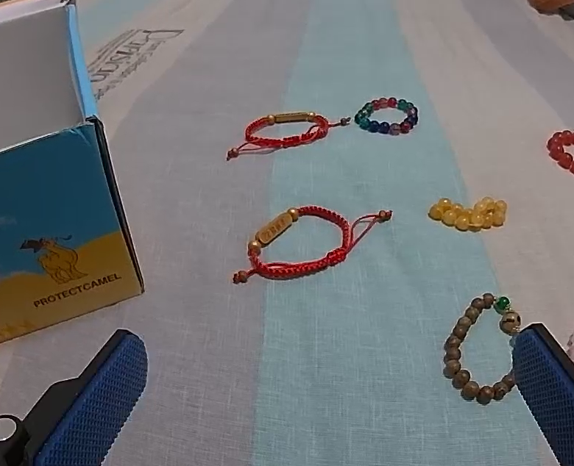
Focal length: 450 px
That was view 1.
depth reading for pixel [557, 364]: 3 inches.
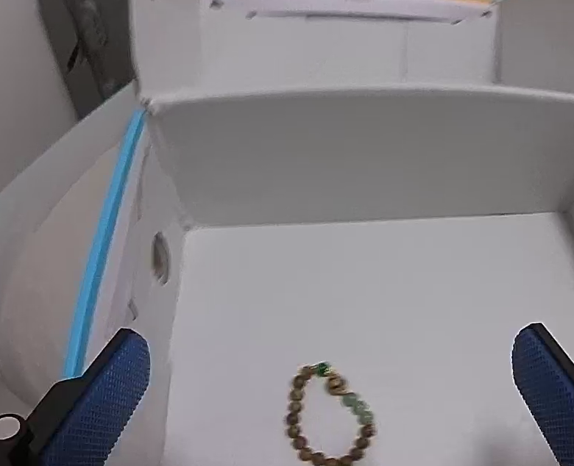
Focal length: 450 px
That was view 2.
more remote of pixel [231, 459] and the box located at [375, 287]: The box located at [375, 287].
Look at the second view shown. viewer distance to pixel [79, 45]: 26 inches.
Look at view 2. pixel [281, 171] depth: 12 inches.
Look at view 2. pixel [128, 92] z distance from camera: 21 inches.
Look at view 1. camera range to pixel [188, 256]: 11 inches.
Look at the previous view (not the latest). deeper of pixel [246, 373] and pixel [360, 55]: Pixel [360, 55].
